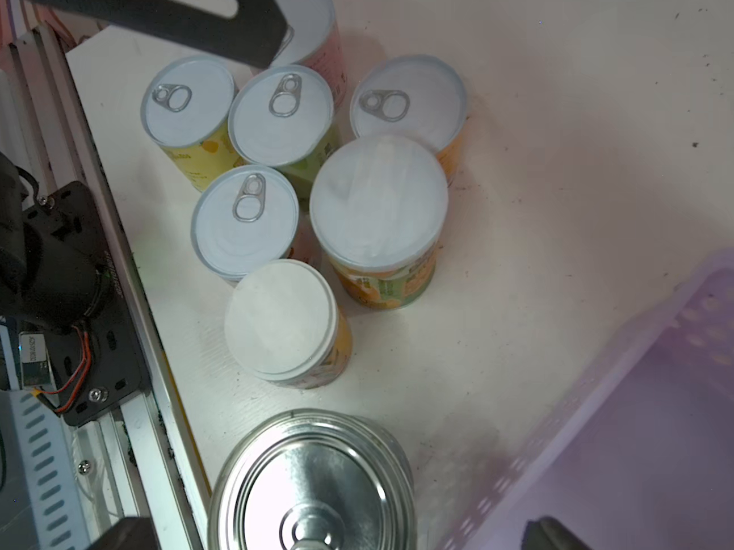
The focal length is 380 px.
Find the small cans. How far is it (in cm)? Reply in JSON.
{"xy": [280, 117], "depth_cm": 26.3}
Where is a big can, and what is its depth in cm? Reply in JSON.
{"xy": [313, 533], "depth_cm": 16.3}
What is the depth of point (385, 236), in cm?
20.2
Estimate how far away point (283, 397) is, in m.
0.281
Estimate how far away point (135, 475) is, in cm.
29.2
